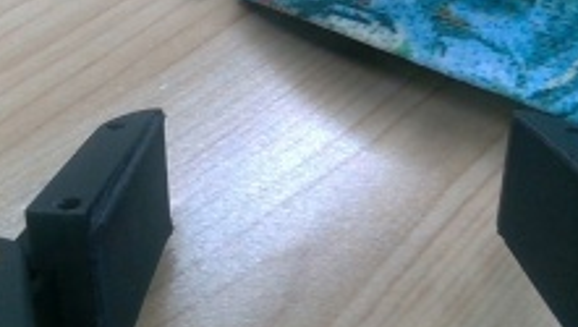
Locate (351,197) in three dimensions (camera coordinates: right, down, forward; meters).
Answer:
(0.013, 0.007, 0.120)

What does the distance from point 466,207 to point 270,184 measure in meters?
0.042

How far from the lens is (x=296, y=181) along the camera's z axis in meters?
0.121

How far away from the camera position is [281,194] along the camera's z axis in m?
0.119

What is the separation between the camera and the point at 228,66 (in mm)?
133

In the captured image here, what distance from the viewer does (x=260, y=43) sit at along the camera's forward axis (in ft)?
0.452

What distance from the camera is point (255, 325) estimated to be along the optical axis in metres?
0.106

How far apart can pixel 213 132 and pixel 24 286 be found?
64 millimetres

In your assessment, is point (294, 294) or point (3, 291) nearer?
point (3, 291)

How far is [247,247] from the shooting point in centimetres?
11.3

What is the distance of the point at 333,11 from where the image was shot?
12.2 centimetres

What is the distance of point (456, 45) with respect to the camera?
11.6 centimetres

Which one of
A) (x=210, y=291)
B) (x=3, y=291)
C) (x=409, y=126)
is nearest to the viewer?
(x=3, y=291)

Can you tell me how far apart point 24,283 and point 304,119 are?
7.6 centimetres

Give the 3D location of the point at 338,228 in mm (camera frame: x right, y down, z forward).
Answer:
(10, 13, 117)

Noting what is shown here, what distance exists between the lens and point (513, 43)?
115mm

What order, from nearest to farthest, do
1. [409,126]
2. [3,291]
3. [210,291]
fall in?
[3,291] → [210,291] → [409,126]

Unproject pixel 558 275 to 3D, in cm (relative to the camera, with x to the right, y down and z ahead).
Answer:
(3.6, 1.5, 7.7)

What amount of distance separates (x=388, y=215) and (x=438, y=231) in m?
0.011

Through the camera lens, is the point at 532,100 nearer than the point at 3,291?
No

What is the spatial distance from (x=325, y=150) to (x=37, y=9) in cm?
7.8
